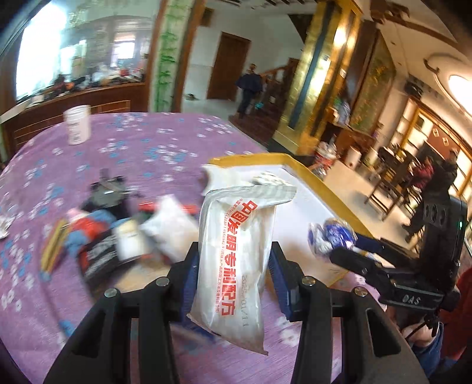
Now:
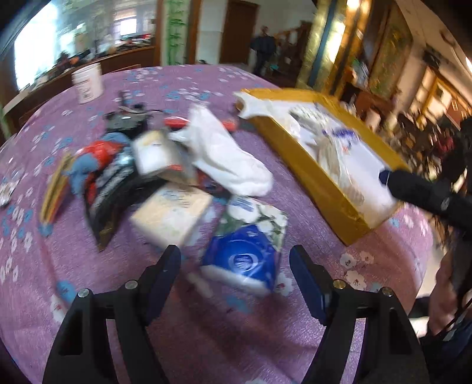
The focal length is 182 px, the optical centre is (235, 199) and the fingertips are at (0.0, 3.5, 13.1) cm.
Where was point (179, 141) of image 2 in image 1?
[149, 234]
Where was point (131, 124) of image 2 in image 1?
[113, 202]
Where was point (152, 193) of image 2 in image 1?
[130, 266]
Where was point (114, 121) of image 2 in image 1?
[98, 193]
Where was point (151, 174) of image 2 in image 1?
[129, 260]
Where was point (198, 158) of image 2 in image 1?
[163, 245]
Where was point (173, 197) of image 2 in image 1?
[145, 273]
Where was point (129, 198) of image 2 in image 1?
[114, 271]
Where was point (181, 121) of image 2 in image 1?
[154, 206]
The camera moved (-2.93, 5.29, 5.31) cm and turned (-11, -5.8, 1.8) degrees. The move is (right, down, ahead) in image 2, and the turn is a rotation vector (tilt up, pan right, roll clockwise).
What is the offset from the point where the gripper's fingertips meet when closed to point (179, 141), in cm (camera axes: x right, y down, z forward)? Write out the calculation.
In image 1: (149, 234)
Lens distortion: too large to triangulate
Depth by eye ≈ 14.5 cm
Right of the camera ≈ -4.8 cm
Down from the camera ≈ -4.9 cm
From the fingertips = (right, down, depth) − fingertips = (-4.8, -4.9, 14.5) − (0.0, 3.5, 13.1) = (-4.8, -8.4, 1.4) cm
Between the fingers? no
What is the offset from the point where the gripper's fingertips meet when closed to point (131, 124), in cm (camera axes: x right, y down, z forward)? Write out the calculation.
In image 1: (113, 202)
Lens distortion: too large to triangulate
Depth by eye ≈ 17.1 cm
Right of the camera ≈ -11.9 cm
Down from the camera ≈ -8.5 cm
From the fingertips = (right, down, depth) − fingertips = (-11.9, -8.5, 17.1) − (0.0, 3.5, 13.1) = (-11.9, -12.0, 4.0) cm
Between the fingers? no
